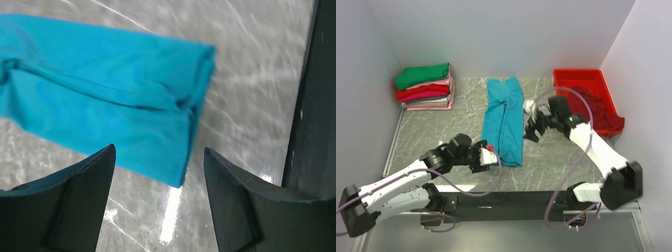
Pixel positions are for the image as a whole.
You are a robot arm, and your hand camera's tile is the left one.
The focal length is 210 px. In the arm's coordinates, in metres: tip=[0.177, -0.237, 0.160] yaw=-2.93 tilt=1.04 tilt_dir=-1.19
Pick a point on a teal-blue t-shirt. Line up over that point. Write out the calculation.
Teal-blue t-shirt: pixel (105, 84)
Going straight down, the gripper lands at: (193, 154)
Gap right in the image ≈ -0.143 m
Gap up in the image ≈ 0.111 m
Image right, in the arm's axes = (cos(yaw), sin(yaw)) = (cos(-2.93), sin(-2.93)) = (-0.978, -0.210)
Image up, in the arm's axes = (-sin(yaw), cos(yaw)) = (0.210, -0.978)
Move = gap right · image right + gap up · image up = -0.143 · (-0.978, -0.210) + 0.111 · (0.210, -0.978) = (0.163, -0.079) m
Goal = tip + move = (0.177, -0.237) + (0.163, -0.079) = (0.340, -0.316) m
Length of the move = √(0.163² + (-0.079)²) = 0.181 m
Lined up before the move (within 0.02 m)? 0.181 ≥ 0.02, so no
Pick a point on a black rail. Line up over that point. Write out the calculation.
Black rail: pixel (317, 104)
Going straight down, the gripper lands at: (193, 154)
Gap right in the image ≈ 0.159 m
Gap up in the image ≈ 0.063 m
Image right, in the arm's axes = (cos(yaw), sin(yaw)) = (cos(-2.93), sin(-2.93)) = (-0.978, -0.210)
Image up, in the arm's axes = (-sin(yaw), cos(yaw)) = (0.210, -0.978)
Move = gap right · image right + gap up · image up = 0.159 · (-0.978, -0.210) + 0.063 · (0.210, -0.978) = (-0.142, -0.095) m
Goal = tip + move = (0.177, -0.237) + (-0.142, -0.095) = (0.035, -0.332) m
Length of the move = √((-0.142)² + (-0.095)²) = 0.171 m
Lined up before the move (within 0.02 m)? 0.171 ≥ 0.02, so no
